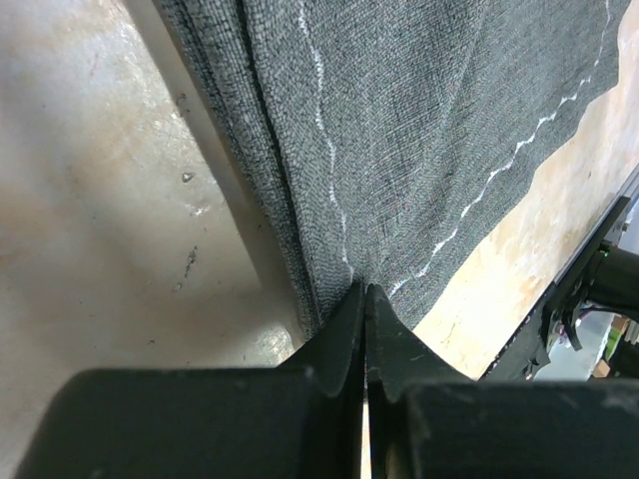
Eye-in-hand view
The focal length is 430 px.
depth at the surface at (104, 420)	3.3 centimetres
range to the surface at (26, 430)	9.3 centimetres
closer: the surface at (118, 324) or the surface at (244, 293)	the surface at (118, 324)
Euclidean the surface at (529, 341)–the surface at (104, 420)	39.9 centimetres
